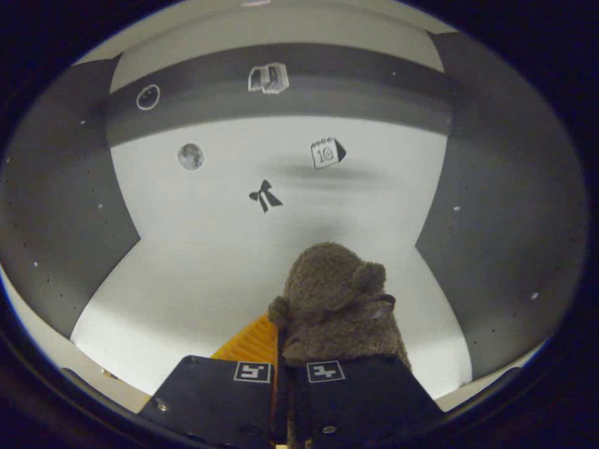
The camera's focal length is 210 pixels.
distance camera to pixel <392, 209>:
25.6 cm.
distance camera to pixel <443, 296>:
18.9 cm.
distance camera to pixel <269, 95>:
17.4 cm.
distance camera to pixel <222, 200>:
24.7 cm.
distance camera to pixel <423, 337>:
15.1 cm.
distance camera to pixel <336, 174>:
23.1 cm.
